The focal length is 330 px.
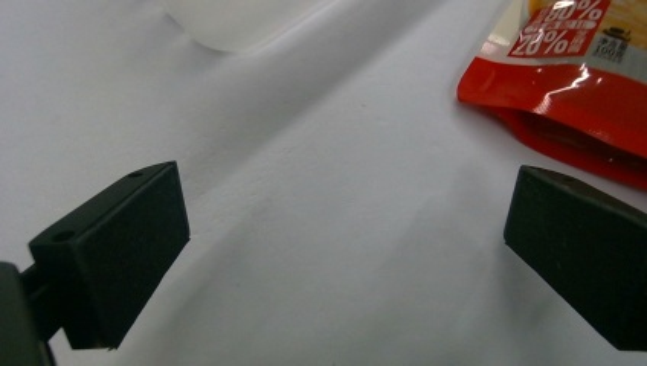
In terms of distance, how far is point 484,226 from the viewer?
4.31 inches

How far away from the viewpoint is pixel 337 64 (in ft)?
0.466

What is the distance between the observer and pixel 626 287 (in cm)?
6.0

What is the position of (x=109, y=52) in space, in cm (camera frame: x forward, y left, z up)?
(15.8, 10.3, 6.3)

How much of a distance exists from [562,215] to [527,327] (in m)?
0.044

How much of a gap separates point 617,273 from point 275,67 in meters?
0.131

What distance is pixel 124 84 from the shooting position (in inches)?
5.87

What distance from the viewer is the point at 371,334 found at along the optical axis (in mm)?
100

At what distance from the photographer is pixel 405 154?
12.3 centimetres

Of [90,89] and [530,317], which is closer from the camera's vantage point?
[530,317]

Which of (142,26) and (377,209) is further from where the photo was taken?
(142,26)

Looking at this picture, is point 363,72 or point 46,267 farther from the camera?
point 363,72

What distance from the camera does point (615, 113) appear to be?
9.9cm

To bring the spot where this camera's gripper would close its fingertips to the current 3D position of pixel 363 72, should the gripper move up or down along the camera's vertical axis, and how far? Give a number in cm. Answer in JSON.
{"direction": "up", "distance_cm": 4.9}

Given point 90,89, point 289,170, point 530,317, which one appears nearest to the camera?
point 530,317

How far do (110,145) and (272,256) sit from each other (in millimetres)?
85

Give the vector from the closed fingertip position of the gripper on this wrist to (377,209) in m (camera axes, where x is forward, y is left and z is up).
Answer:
(0.004, -0.009, -0.007)

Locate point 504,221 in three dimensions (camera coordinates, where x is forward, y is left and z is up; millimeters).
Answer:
(110, -60, -13)

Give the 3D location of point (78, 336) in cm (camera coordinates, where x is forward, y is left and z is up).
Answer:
(6.1, 4.6, -2.9)

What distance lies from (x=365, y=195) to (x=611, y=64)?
0.088 meters

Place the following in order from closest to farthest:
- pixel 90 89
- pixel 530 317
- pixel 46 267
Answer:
pixel 46 267 → pixel 530 317 → pixel 90 89

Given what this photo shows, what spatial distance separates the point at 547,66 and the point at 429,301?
88 millimetres

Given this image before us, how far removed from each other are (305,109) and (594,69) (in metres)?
0.098

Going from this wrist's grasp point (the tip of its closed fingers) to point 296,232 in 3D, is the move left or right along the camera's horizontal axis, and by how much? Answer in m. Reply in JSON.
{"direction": "left", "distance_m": 0.019}

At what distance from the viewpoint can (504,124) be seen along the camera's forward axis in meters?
0.124

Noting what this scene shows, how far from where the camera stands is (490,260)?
10.5 cm

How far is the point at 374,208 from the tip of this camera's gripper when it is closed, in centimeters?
1.1
